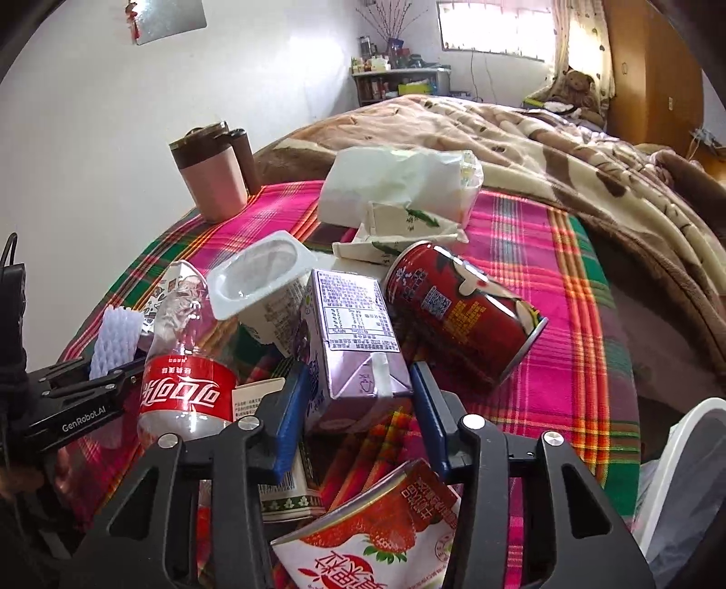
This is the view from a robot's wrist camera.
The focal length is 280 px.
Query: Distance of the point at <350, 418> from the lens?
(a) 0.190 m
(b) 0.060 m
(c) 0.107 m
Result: (c) 0.107 m
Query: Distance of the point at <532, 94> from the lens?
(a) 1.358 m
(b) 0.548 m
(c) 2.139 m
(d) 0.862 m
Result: (a) 1.358 m
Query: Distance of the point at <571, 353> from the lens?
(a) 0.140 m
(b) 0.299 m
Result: (a) 0.140 m
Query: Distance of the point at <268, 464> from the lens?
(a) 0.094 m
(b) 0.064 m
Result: (b) 0.064 m
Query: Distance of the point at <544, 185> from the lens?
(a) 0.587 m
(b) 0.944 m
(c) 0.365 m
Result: (c) 0.365 m
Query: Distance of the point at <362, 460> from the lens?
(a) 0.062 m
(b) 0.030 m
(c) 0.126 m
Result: (c) 0.126 m
